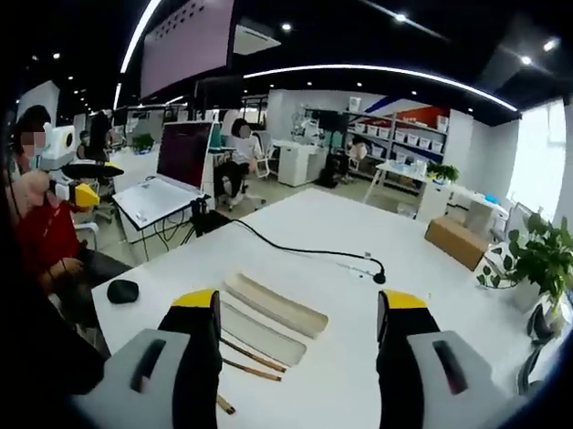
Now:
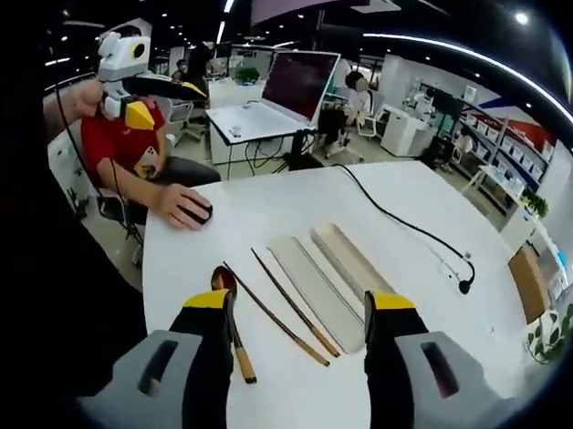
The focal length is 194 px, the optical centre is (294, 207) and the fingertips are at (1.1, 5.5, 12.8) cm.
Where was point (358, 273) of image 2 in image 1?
[271, 305]
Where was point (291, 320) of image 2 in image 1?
[234, 356]
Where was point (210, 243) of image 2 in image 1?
[145, 315]
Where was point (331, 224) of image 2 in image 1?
[238, 274]
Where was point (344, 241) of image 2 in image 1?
[252, 284]
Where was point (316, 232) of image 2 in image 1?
[227, 285]
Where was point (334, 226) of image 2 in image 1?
[240, 275]
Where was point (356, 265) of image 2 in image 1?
[268, 299]
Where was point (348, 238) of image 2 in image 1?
[254, 281]
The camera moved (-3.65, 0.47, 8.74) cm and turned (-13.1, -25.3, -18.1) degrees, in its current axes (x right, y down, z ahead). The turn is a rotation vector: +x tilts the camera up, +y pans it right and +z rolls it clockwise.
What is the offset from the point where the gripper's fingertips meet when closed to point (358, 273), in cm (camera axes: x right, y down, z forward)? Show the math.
Match in image 1: (271, 305)
Lens distortion: too large to triangulate
Estimated depth ≈ 31.0 cm
Right of the camera ≈ 11.0 cm
Down from the camera ≈ 11.5 cm
From the fingertips = (right, down, depth) − fingertips = (11.0, 11.5, 31.0) − (1.1, 5.5, 12.8) = (9.9, 6.0, 18.2) cm
Between the fingers? no
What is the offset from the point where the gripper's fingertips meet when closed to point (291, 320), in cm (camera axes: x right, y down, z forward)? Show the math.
Match in image 1: (234, 356)
Lens distortion: too large to triangulate
Estimated depth ≈ 24.8 cm
Right of the camera ≈ -0.5 cm
Down from the camera ≈ 16.5 cm
From the fingertips = (right, down, depth) − fingertips = (-0.5, 16.5, 24.8) − (1.1, 5.5, 12.8) = (-1.6, 11.0, 12.0) cm
Between the fingers? no
